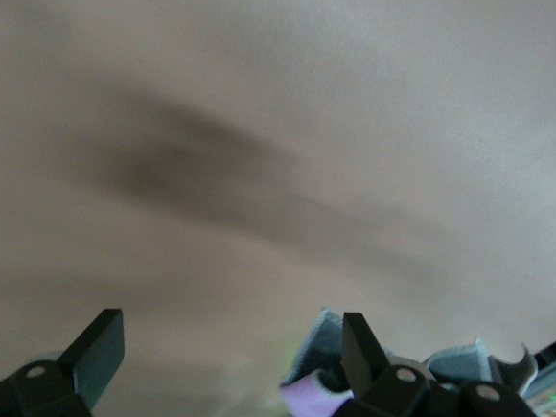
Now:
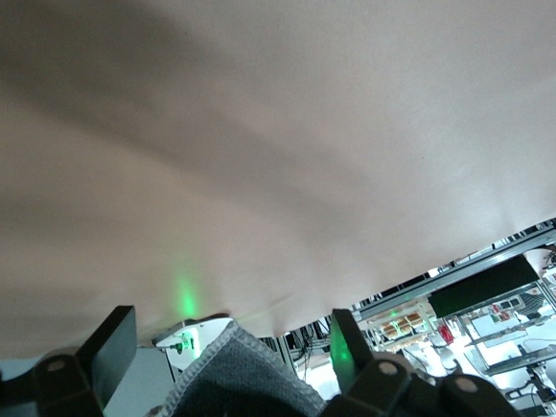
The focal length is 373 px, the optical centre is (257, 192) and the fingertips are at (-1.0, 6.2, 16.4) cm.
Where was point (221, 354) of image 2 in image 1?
[321, 330]
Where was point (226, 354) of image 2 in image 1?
[324, 330]
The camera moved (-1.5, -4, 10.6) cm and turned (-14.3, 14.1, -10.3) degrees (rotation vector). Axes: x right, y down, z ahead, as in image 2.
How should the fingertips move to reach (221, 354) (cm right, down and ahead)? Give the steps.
Same point in image 1: (321, 330)
Lens distortion: small
With the camera's turn undone = (321, 330) rotated by (14.3, -14.1, 10.3) degrees = (212, 231)
Shift in y = 231 - 354 = -123 px
Pixels from centre = 231 - 192 = 39 px
Depth = (focal length · move down - pixels from centre · move ahead) / shift = (373 · (-4) - 39 · 10.6) / (-123) = (-1492 - 413.4) / (-123) = -1905.4 / (-123) = 15.5 cm
Right of the camera = (x - centre x) · depth / focal length = (221 - 257) · 15.5 / 373 = -1.5 cm
Down from the camera = (y - centre y) · depth / focal length = (354 - 192) · 15.5 / 373 = 6.7 cm
From the fingertips = (right, down, depth) - fingertips = (-1.5, 6.7, 15.5) - (-1.0, 6.2, 16.4) = (-0.5, 0.5, -0.9) cm
Is that point where the fingertips would close? yes
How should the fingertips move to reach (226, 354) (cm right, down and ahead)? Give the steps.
Same point in image 1: (324, 330)
Lens distortion: small
With the camera's turn undone = (324, 330) rotated by (14.3, -14.1, 10.3) degrees = (214, 232)
Shift in y = 232 - 354 = -122 px
Pixels from centre = 232 - 192 = 40 px
Depth = (focal length · move down - pixels from centre · move ahead) / shift = (373 · (-4) - 40 · 10.6) / (-122) = (-1492 - 424) / (-122) = -1916 / (-122) = 15.7 cm
Right of the camera = (x - centre x) · depth / focal length = (226 - 257) · 15.7 / 373 = -1.3 cm
Down from the camera = (y - centre y) · depth / focal length = (354 - 192) · 15.7 / 373 = 6.8 cm
From the fingertips = (right, down, depth) - fingertips = (-1.3, 6.8, 15.7) - (-1.0, 6.2, 16.4) = (-0.3, 0.6, -0.7) cm
Is that point where the fingertips would close? yes
